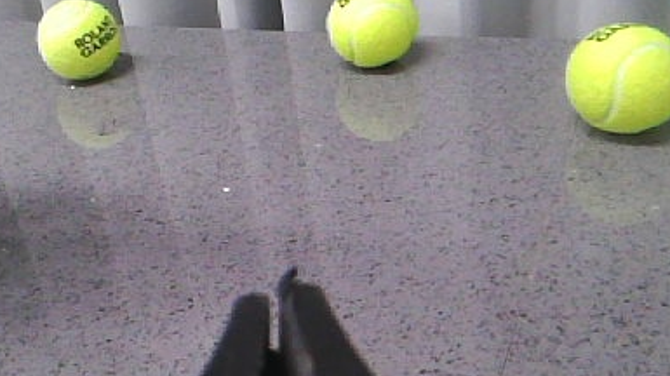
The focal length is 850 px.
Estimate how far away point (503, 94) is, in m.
0.597
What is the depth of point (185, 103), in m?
0.656
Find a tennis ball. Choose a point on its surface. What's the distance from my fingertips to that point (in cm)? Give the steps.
Where the fingertips would meet: pixel (286, 354), depth ~ 11.7 cm
Tennis ball: pixel (627, 77), depth ~ 49.0 cm
Ahead = object depth - fingertip depth = 49.0 - 11.7 = 37.3 cm
Right of the fingertips ~ 20.3 cm
Down from the fingertips ~ -5.6 cm
Straight-line distance = sqrt(ahead**2 + right**2 + down**2) = sqrt(37.3**2 + 20.3**2 + (-5.6)**2) = 42.8 cm
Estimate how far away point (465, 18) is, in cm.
71.1
